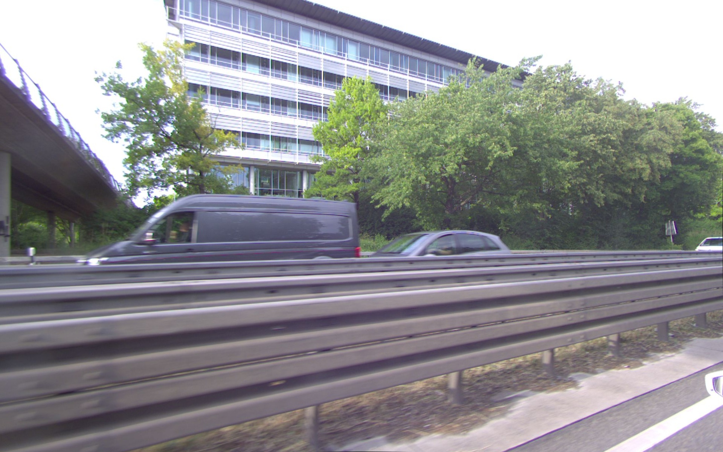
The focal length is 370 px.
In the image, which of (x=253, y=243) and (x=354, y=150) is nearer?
(x=253, y=243)

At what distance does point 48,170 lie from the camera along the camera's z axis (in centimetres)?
1738

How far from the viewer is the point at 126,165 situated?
21365 mm

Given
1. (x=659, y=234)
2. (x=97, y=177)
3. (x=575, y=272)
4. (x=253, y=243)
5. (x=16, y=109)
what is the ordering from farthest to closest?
(x=659, y=234) > (x=97, y=177) > (x=16, y=109) > (x=253, y=243) > (x=575, y=272)

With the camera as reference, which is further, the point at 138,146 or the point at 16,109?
the point at 138,146

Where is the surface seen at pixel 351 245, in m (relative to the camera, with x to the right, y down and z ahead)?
(-0.36, 0.46, 10.48)

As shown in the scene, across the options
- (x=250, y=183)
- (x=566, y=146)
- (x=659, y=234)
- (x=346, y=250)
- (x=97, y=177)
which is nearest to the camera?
(x=346, y=250)

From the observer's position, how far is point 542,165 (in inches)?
813

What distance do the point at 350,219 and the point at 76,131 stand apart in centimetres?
1558

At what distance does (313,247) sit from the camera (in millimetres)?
9932

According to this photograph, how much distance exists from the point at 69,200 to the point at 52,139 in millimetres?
16022

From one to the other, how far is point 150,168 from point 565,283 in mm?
21847

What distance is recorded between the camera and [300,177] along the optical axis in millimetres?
37315

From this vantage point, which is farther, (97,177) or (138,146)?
(97,177)

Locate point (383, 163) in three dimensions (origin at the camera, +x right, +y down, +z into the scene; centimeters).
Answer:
(104, -345, 2030)

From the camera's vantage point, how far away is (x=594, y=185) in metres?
27.7

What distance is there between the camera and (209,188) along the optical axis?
2353 centimetres

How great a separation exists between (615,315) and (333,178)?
22.0 meters

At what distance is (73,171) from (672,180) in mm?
41321

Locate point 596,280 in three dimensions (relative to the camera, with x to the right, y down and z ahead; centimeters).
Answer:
(247, 53, 395)

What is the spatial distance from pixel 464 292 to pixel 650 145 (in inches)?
1254

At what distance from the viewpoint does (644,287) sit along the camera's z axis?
448 cm

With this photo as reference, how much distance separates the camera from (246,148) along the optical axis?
112 ft
